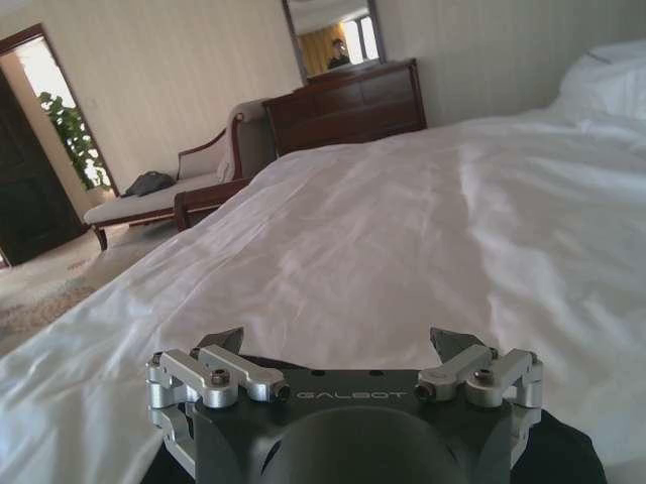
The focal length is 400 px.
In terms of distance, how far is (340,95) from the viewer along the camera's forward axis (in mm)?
2841

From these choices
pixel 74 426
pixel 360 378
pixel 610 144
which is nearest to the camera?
pixel 360 378

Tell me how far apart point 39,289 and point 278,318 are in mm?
3345

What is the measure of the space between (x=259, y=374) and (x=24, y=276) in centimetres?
430.2

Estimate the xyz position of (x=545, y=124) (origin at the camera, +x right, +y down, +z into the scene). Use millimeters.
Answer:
(582, -312, 1007)

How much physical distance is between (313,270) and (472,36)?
3048 mm

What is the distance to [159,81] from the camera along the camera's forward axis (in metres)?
3.62

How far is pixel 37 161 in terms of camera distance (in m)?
4.29

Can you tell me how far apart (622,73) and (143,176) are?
141.13 inches

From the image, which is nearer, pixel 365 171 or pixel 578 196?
pixel 578 196

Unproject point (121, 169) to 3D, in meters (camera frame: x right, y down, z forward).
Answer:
(-2.063, -0.793, 4.105)

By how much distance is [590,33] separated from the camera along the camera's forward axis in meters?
2.72

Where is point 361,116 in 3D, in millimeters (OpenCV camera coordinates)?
(311, -938, 2859)

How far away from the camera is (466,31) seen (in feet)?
9.48

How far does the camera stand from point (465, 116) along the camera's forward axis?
311.7cm

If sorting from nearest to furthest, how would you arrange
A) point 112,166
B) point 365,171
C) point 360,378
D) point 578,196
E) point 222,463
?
point 222,463, point 360,378, point 578,196, point 365,171, point 112,166

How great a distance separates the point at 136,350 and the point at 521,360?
1.475ft

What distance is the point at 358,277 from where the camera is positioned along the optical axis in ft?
1.65

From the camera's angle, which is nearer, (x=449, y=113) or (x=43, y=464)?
(x=43, y=464)

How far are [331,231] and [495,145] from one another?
480mm

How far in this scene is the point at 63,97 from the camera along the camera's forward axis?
13.925ft

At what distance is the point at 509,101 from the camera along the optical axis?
300.4 centimetres

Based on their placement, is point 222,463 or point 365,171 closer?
point 222,463
